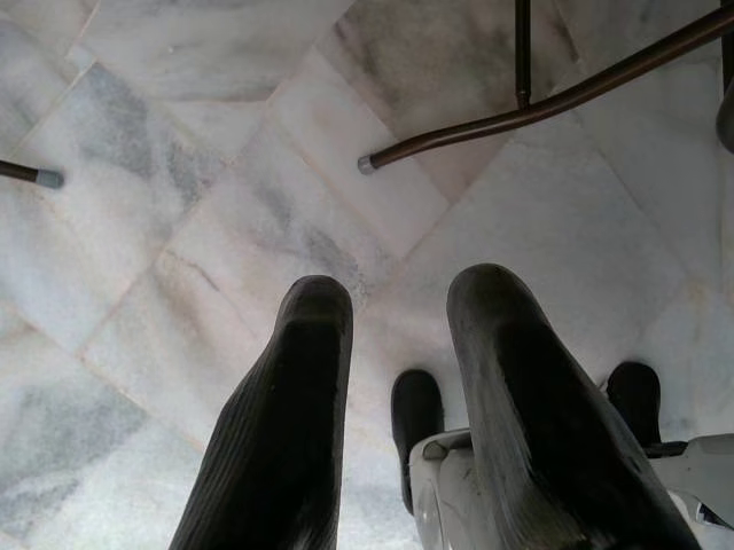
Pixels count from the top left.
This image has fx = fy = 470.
Input: I'd like to know the distance between the surface at [353, 127] and the surface at [186, 442].
Output: 20.4 inches.
Input: What's the depth of the surface at [202, 181] in this frame?
Output: 27.3 inches.
Input: I'd like the distance from the camera to the surface at [715, 86].
Output: 27.5 inches.
